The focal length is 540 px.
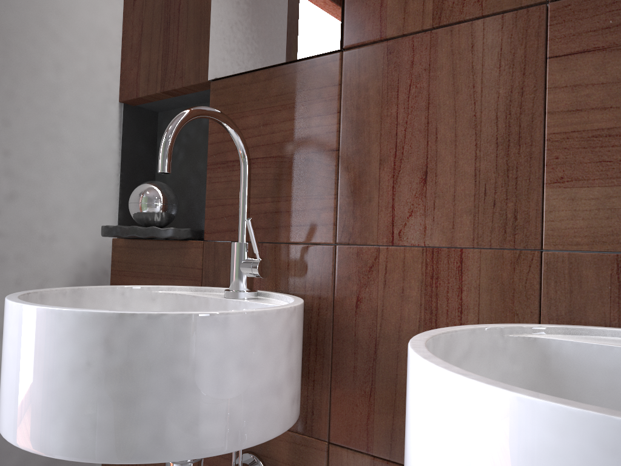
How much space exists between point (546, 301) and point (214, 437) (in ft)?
1.43

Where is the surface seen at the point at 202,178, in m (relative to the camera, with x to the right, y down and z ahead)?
(-0.25, -0.13, 1.24)

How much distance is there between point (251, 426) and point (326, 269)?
11.9 inches

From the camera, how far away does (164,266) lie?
113 centimetres

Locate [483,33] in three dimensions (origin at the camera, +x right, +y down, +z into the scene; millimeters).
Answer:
(237, -274, 738)

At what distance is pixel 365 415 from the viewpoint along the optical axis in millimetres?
822

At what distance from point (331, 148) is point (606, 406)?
0.53m

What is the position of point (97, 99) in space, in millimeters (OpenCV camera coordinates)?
(-483, -303, 1217)

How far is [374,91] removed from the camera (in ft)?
2.75

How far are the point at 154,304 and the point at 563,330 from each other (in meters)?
0.68

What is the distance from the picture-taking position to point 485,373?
1.91ft

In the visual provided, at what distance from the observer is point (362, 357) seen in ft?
2.72

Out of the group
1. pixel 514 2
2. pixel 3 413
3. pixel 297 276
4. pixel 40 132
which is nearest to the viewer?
pixel 3 413

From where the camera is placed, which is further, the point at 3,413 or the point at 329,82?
the point at 329,82

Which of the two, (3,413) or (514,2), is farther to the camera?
(514,2)

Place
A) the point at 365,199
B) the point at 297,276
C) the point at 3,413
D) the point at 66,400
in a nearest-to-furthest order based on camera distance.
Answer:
1. the point at 66,400
2. the point at 3,413
3. the point at 365,199
4. the point at 297,276

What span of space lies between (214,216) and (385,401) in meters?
0.48

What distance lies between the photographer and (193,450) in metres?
0.61

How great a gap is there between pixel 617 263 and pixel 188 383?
51cm

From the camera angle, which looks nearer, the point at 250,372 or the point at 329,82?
the point at 250,372

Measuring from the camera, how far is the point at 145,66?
1204 mm

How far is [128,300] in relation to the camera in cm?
96

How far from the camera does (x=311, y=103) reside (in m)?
0.91
